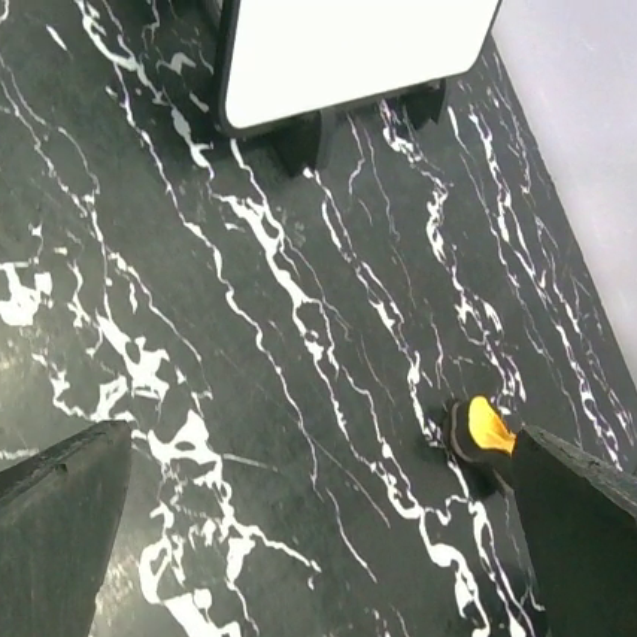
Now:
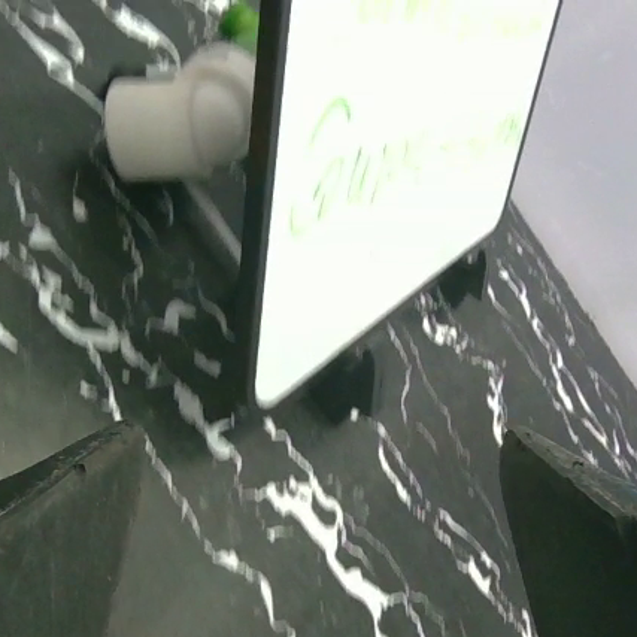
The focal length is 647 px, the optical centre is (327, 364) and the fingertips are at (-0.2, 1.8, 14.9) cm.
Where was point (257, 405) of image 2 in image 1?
[226, 124]
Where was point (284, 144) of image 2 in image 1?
out of view
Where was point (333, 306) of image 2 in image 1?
[293, 71]
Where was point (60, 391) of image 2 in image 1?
[92, 84]
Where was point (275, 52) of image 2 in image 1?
out of view
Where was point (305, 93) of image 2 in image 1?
out of view
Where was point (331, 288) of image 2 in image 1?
[293, 56]
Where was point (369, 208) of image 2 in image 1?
out of view
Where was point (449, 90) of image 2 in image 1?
out of view
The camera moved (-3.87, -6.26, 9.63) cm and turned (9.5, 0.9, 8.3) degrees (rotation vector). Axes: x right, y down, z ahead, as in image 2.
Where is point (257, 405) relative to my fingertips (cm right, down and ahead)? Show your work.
Match in image 1: (226, 124)
Lens distortion: small
With the camera's turn undone = (226, 124) rotated by (-9.5, -0.9, -8.3) degrees = (196, 256)
Parallax in y = 256 - 405 = -149 px
Pixels from centre = 256 - 364 = -108 px
Depth = (focal length · move down - pixels from centre · move ahead) / parallax = (647 · (-6.26) - (-108) · 9.63) / (-149) = (-4050.22 - (-1040.04)) / (-149) = -3010.18 / (-149) = 20.2 cm
Right of the camera = (x - centre x) · depth / focal length = (257 - 327) · 20.2 / 647 = -2.2 cm
Down from the camera = (y - centre y) · depth / focal length = (405 - 364) · 20.2 / 647 = 1.3 cm
Offset = (right, down, depth) - fingertips = (-2.2, 1.3, 20.2) - (-0.2, 1.8, 14.9) = (-2.0, -0.5, 5.3) cm
Between the fingers? no
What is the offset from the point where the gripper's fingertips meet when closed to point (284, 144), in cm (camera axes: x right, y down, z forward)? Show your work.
Match in image 1: out of view, so can't triangulate
Estimated depth ≈ 15.9 cm
Right of the camera = (x - centre x) · depth / focal length = (284 - 327) · 15.9 / 647 = -1.1 cm
Down from the camera = (y - centre y) · depth / focal length = (144 - 364) · 15.9 / 647 = -5.4 cm
Offset = (right, down, depth) - fingertips = (-1.1, -5.4, 15.9) - (-0.2, 1.8, 14.9) = (-0.9, -7.2, 1.0) cm
Between the fingers? no
